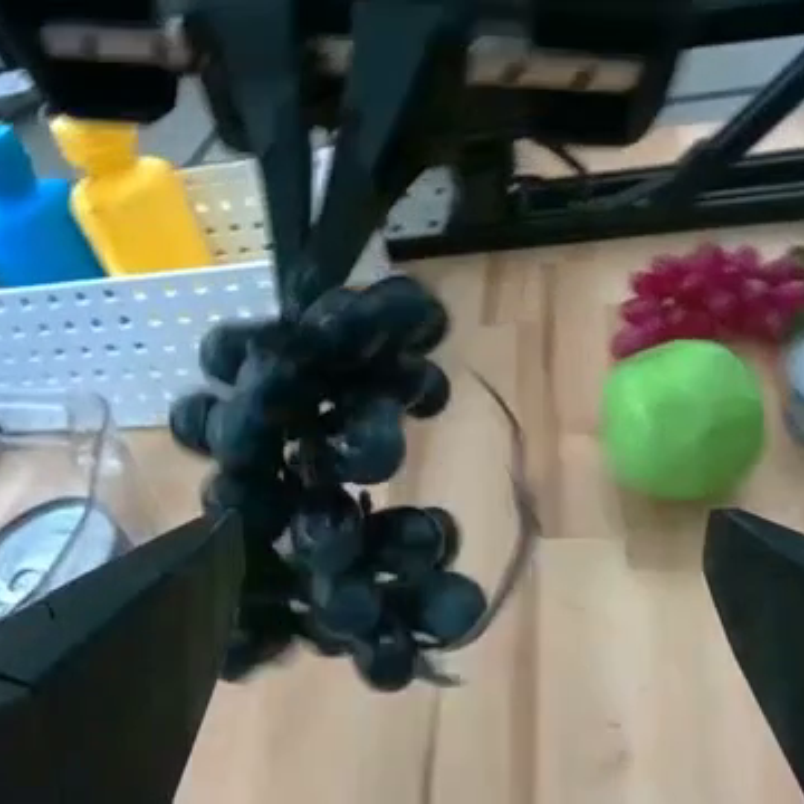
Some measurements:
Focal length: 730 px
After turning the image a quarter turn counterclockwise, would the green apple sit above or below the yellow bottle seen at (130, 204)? above
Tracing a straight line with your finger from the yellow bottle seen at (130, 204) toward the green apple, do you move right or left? right
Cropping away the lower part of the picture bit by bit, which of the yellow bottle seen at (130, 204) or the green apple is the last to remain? the yellow bottle
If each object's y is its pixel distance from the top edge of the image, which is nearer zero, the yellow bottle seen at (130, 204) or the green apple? the yellow bottle
